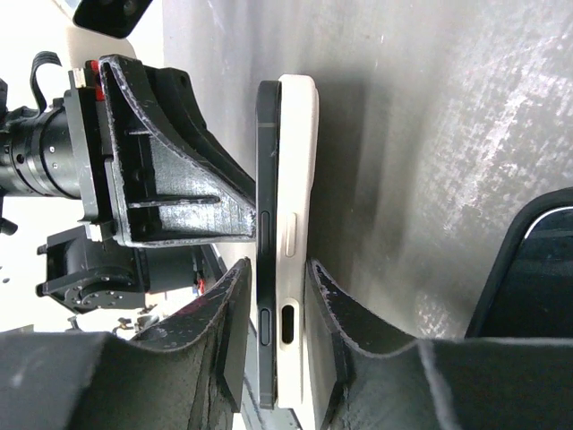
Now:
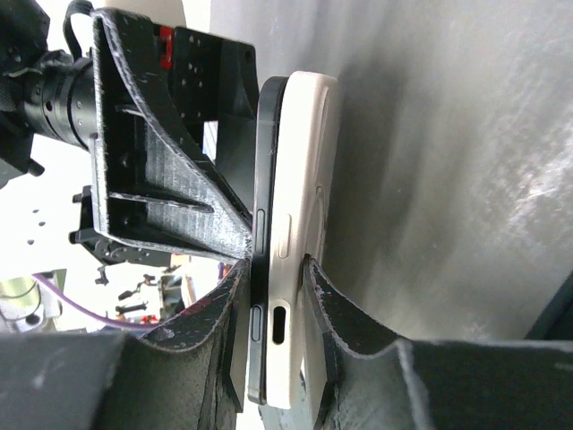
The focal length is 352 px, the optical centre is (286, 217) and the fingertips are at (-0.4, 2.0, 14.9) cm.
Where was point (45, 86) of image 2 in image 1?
[13, 142]
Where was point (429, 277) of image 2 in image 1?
[395, 274]
